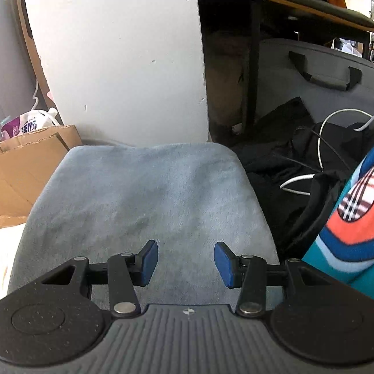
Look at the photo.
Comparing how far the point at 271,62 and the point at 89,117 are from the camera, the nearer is the point at 89,117.
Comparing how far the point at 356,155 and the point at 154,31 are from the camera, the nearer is the point at 154,31.
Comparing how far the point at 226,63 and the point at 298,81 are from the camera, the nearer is the point at 298,81.
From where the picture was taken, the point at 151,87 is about 276 millimeters away.
